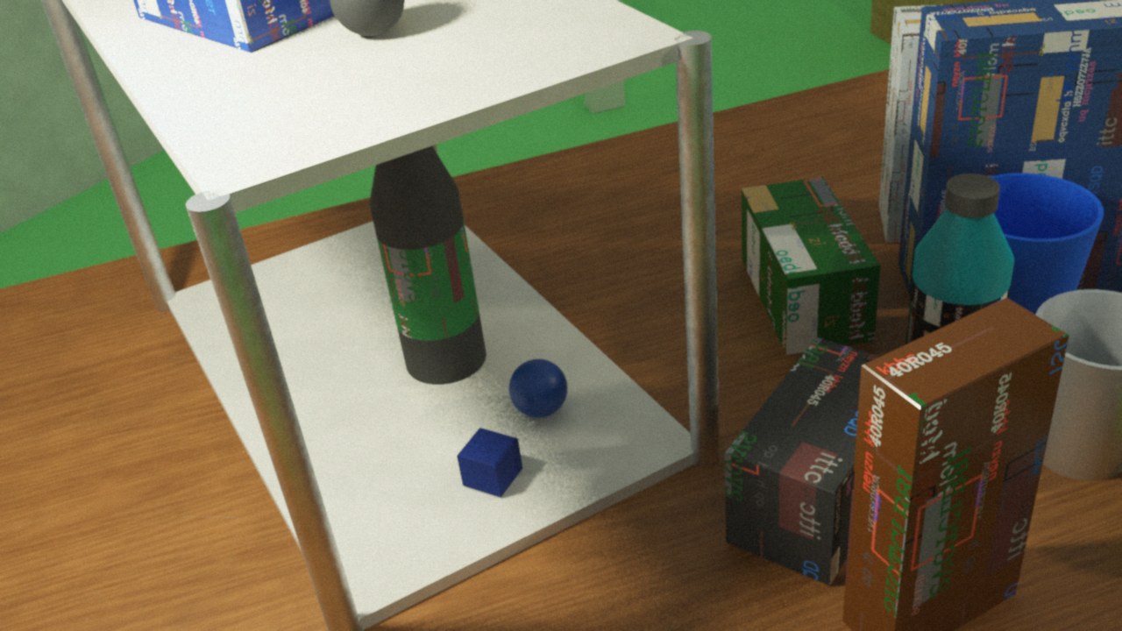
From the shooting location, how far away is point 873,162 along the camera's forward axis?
1029 mm

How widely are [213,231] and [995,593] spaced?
44.6 cm

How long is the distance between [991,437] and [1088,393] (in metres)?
0.15

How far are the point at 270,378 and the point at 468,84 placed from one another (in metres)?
0.17

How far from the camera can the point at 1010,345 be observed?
51.8cm

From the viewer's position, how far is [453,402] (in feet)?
2.60

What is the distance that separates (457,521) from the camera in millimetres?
699

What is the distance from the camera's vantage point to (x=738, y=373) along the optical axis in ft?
2.64

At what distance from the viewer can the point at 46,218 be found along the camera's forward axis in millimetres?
2612

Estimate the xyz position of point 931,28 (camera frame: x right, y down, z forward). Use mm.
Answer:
(245, -190, 748)

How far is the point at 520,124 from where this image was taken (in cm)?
276.9

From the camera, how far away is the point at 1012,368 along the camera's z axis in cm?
51.1

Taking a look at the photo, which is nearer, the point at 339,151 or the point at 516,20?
the point at 339,151

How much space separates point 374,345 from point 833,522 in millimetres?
388

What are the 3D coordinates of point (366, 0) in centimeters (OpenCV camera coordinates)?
(-10.1, -16.3, 58.7)

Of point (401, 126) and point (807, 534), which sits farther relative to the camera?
point (807, 534)

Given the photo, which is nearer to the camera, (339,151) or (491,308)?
(339,151)
